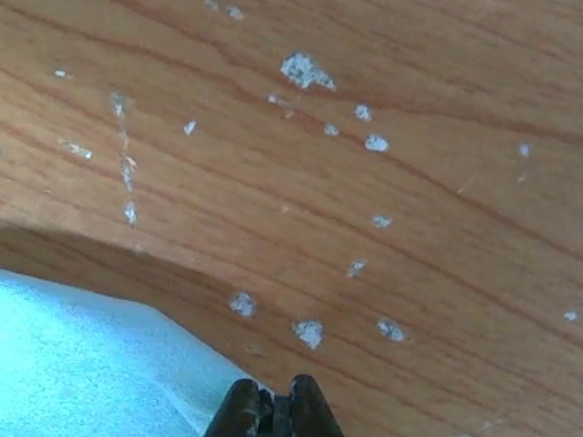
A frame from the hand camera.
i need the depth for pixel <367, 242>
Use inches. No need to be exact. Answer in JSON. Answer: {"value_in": 4}
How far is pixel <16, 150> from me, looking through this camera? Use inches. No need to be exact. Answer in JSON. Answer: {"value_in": 4}
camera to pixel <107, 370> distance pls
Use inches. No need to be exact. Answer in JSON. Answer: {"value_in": 4}
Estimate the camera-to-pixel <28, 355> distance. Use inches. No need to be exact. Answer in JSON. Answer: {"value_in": 4}
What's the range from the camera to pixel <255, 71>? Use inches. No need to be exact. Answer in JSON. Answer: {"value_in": 4}
